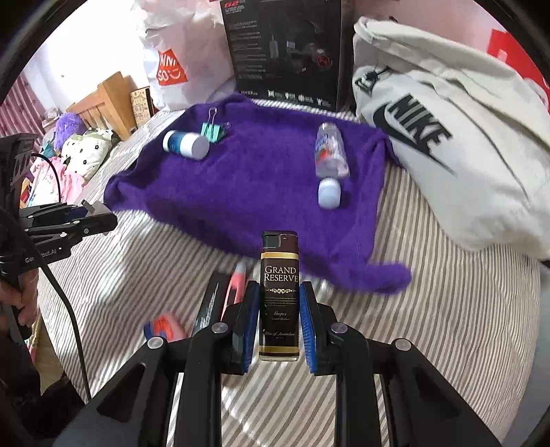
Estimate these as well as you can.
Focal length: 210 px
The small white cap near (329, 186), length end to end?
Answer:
It's about 3.2 centimeters long.
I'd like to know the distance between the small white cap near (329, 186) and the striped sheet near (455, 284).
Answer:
Somewhere around 17.8 centimeters.
